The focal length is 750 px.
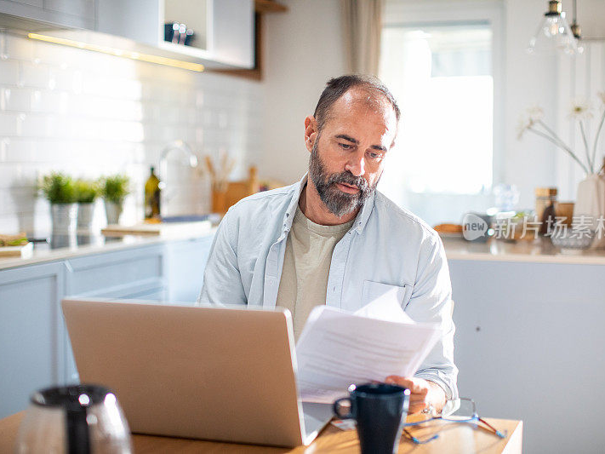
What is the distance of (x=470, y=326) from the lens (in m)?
3.02

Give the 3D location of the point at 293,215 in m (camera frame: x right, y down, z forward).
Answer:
(-0.02, -0.03, 1.86)

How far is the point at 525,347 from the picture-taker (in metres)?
2.98

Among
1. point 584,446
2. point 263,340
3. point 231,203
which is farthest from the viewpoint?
point 231,203

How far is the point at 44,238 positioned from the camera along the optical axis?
319 centimetres

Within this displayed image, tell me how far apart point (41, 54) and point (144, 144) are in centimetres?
96

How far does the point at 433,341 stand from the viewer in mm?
1134

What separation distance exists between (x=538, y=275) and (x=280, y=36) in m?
3.54

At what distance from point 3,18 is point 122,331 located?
229 cm

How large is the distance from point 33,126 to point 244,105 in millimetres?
2312

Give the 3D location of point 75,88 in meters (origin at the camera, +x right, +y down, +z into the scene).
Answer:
(-1.14, -0.70, 3.80)

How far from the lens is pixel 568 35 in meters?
3.27

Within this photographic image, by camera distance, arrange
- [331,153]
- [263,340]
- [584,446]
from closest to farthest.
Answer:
[263,340], [331,153], [584,446]

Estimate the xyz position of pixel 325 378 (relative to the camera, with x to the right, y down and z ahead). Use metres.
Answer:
(0.04, 0.25, 1.23)

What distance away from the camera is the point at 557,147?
5.08 m

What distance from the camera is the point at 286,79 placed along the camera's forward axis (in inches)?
230

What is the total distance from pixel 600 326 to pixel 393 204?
4.82 feet

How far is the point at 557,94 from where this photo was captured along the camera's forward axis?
5.09 m

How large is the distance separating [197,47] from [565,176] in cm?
258

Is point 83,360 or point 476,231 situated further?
point 476,231

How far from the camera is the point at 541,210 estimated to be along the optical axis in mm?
3395

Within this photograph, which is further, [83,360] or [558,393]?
[558,393]

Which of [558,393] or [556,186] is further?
[556,186]
